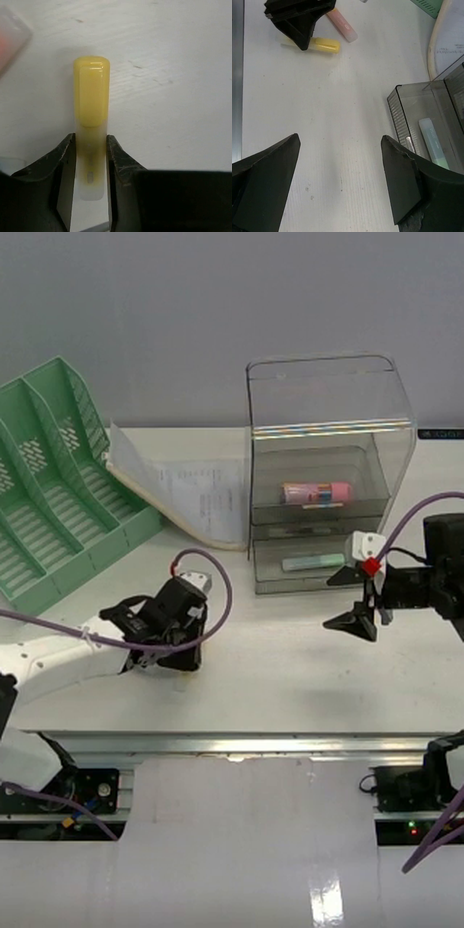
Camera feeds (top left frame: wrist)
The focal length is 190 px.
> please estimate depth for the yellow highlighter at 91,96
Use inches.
About 4.7 in.
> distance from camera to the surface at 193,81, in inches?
About 7.0 in.
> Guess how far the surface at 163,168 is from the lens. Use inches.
About 8.0 in.
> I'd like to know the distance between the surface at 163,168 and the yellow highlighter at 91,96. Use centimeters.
About 12.6 cm.
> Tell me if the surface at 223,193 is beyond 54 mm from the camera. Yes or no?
No.
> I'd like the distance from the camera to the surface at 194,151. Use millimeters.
About 207 mm.
